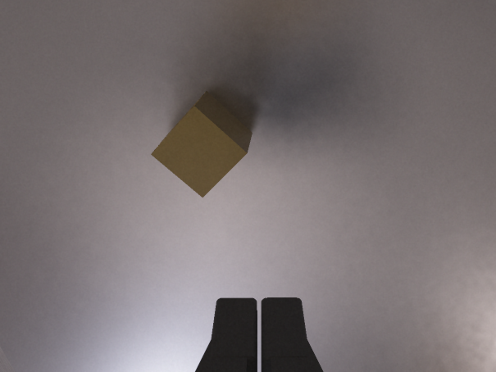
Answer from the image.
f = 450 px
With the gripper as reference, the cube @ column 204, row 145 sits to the left.
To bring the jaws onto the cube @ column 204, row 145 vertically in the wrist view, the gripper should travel 1.3 inches up.
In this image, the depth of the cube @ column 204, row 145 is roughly 6.8 inches.
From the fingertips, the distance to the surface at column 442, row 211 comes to 4.6 inches.
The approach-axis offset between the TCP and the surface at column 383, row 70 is 3.3 inches.
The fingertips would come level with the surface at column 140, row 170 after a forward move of 3.6 inches.
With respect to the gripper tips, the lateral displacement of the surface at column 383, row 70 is 2.0 inches to the right.
